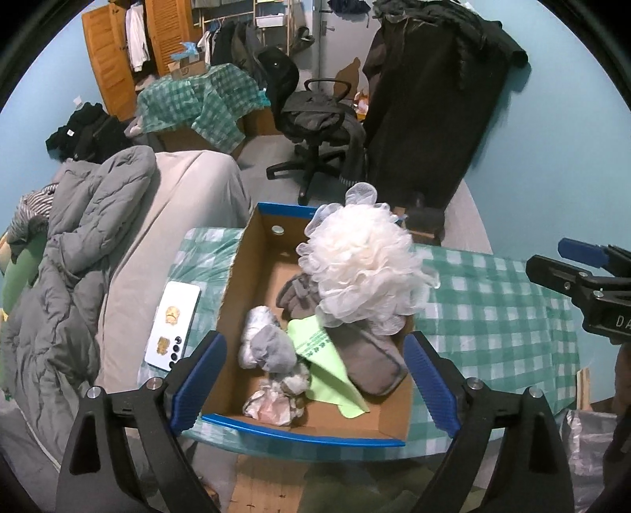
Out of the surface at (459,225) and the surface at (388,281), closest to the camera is the surface at (388,281).
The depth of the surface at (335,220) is 27.9 cm.
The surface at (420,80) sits 65.3 cm from the camera.
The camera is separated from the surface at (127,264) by 69.0 cm.
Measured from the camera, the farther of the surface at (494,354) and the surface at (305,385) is the surface at (494,354).
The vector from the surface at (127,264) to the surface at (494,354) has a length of 108.5 cm.
